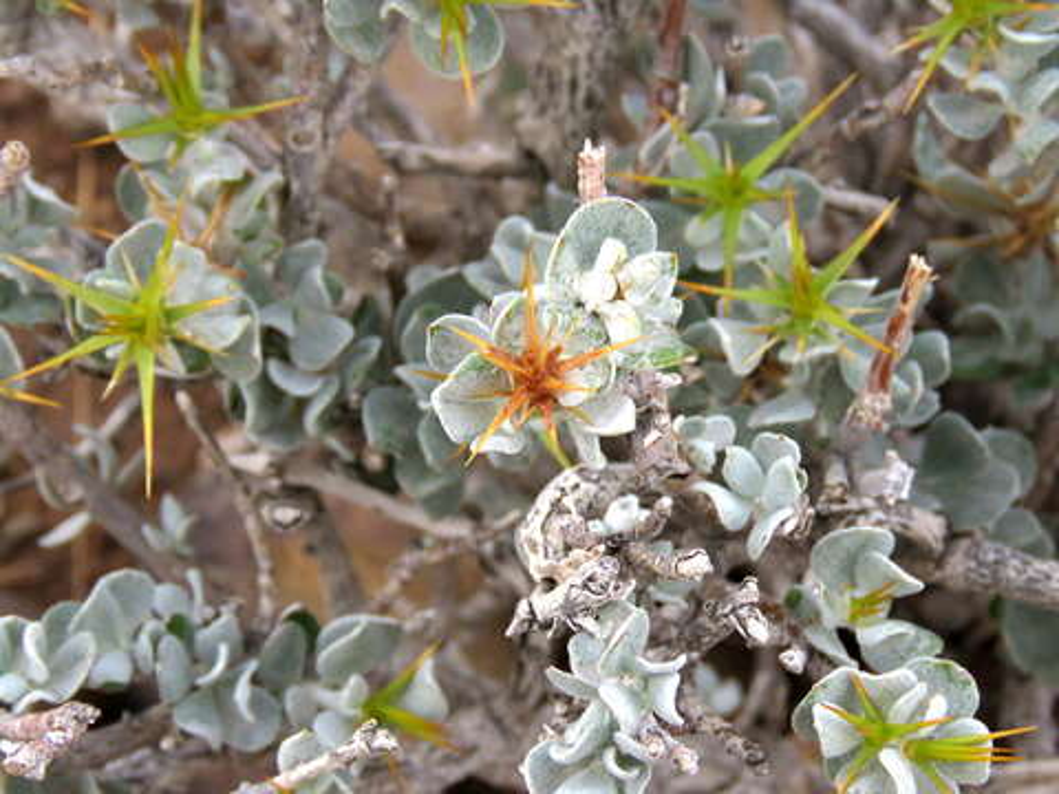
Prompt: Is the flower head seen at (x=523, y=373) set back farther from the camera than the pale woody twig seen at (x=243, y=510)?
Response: nope

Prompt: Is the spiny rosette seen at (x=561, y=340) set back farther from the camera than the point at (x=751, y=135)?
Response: nope

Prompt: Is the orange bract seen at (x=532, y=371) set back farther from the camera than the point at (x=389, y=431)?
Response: nope

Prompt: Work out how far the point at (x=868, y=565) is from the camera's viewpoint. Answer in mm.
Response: 237 millimeters from the camera.

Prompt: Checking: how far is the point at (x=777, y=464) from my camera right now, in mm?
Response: 229 millimeters from the camera.

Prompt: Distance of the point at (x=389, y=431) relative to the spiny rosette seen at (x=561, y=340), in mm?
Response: roughly 55 millimeters

